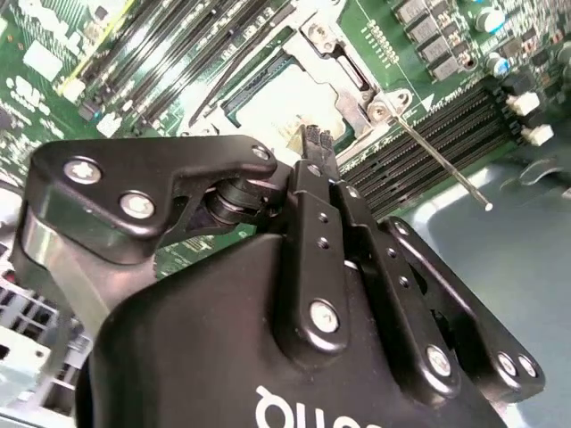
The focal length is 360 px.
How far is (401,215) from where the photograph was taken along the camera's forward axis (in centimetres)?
21.2

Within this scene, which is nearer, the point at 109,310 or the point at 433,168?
the point at 109,310

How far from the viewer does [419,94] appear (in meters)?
0.169

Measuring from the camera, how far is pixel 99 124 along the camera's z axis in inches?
6.25

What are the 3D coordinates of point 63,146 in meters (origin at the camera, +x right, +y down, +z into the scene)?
(-0.047, -0.014, 0.075)

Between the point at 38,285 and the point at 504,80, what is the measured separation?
0.186m

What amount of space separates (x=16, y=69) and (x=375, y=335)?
19.1 cm

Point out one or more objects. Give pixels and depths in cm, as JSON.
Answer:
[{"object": "cpu", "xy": [285, 107], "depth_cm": 16.5}, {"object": "thin metal locking lever", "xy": [442, 160], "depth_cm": 13.7}]

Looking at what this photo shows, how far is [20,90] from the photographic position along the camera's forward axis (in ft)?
0.549

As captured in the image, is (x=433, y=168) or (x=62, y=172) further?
(x=433, y=168)

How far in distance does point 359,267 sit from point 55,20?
0.162 metres

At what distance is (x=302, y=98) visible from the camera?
0.163 m

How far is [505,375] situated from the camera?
0.277 ft

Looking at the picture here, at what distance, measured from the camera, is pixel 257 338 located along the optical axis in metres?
0.065

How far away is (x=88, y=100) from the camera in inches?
6.05

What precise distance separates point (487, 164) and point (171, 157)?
6.83 inches

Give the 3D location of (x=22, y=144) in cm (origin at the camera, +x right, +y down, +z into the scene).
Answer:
(-13.8, -3.6, 18.4)

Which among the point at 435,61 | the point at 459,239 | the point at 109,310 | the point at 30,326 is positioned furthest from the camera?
the point at 30,326
